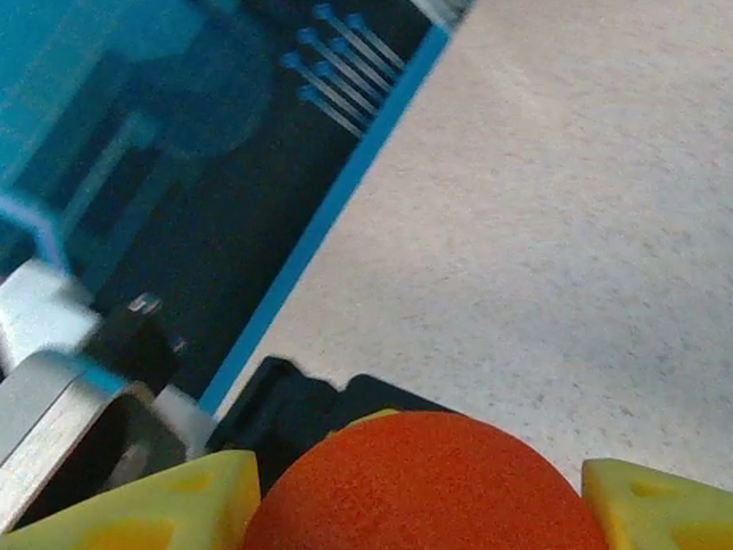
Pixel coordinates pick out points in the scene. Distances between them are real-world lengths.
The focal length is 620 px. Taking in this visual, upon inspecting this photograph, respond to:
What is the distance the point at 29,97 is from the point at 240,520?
0.684 meters

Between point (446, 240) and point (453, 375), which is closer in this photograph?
point (453, 375)

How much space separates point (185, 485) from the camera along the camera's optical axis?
0.082m

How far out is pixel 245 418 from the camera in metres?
0.188

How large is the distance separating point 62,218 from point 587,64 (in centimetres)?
55.6

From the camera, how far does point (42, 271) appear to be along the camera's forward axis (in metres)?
0.156

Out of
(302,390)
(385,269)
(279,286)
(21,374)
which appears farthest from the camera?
(279,286)

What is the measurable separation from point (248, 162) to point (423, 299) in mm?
325

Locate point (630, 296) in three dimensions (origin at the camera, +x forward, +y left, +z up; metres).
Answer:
(0.396, -0.173, -0.014)

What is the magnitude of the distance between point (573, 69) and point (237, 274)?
46.3cm

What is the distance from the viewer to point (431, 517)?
0.074 metres

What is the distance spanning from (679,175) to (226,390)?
0.562 m

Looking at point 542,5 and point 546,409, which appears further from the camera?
point 542,5

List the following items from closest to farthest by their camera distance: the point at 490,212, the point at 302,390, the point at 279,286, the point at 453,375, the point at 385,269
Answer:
the point at 302,390, the point at 453,375, the point at 490,212, the point at 385,269, the point at 279,286

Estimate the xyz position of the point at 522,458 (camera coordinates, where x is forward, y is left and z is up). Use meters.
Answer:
(0.079, -0.020, -0.024)

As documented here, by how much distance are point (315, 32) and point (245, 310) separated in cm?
35.8

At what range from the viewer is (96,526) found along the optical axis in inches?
2.87

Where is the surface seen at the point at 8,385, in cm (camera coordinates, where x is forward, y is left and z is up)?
(12.4, 6.8, -2.1)

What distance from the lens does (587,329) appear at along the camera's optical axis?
0.408m

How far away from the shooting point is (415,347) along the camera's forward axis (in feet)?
1.740

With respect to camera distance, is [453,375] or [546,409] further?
[453,375]

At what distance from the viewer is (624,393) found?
367 millimetres

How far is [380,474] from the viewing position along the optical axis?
79mm
